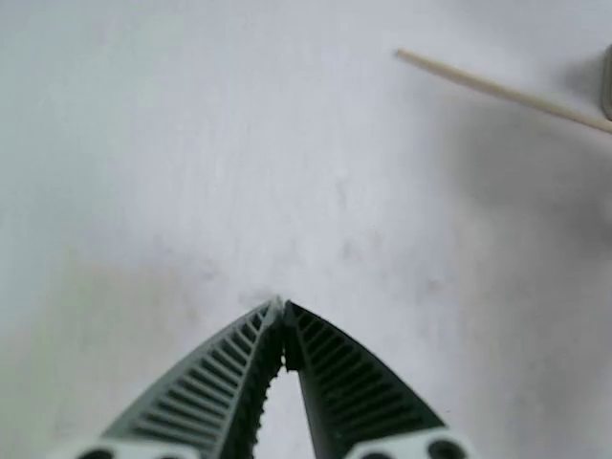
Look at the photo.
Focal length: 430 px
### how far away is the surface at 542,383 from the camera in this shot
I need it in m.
0.194 m

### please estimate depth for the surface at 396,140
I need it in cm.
22.7 cm

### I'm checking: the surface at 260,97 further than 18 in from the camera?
no

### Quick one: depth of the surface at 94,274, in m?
0.211 m

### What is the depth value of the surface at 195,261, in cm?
21.2 cm

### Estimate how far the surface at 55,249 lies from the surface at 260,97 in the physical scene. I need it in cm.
13.0 cm

